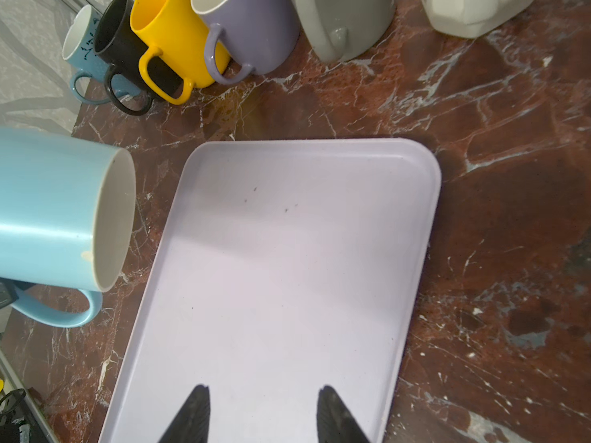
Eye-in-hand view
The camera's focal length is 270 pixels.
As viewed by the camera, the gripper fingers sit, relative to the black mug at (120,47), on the right.
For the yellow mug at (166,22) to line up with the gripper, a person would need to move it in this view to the right.
